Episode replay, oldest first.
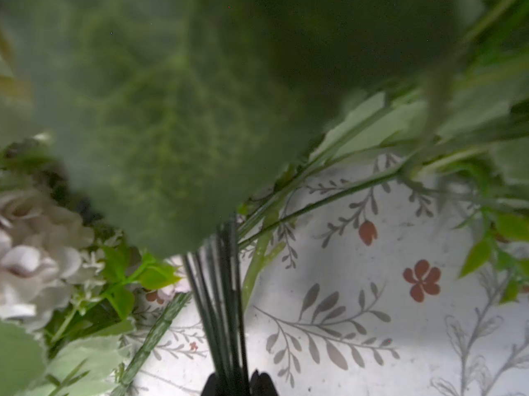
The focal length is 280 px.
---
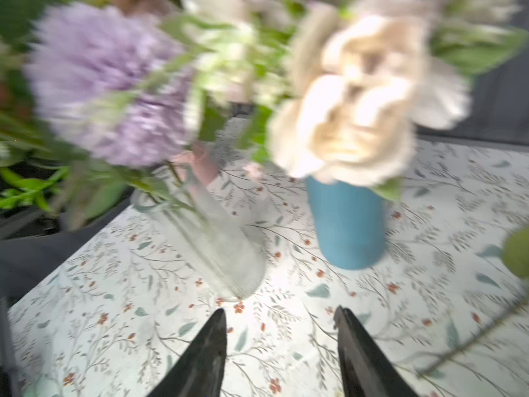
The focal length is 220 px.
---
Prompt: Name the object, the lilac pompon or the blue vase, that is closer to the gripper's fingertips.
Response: the lilac pompon

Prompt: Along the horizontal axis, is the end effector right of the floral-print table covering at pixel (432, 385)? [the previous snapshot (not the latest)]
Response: no

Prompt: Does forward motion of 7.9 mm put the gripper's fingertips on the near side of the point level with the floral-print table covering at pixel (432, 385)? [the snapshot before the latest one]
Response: yes

